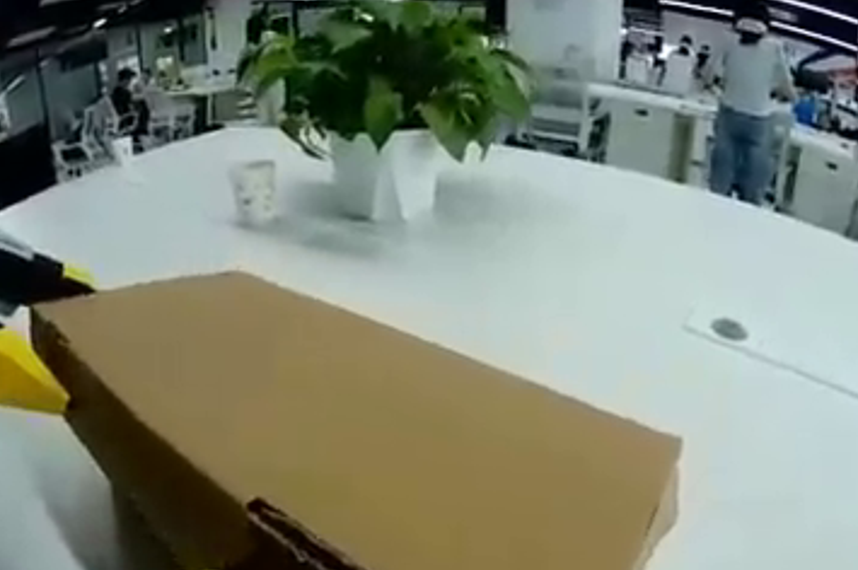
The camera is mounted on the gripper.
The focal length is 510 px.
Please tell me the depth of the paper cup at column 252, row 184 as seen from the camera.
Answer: 66.5 cm
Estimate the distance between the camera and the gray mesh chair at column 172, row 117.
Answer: 456.5 cm
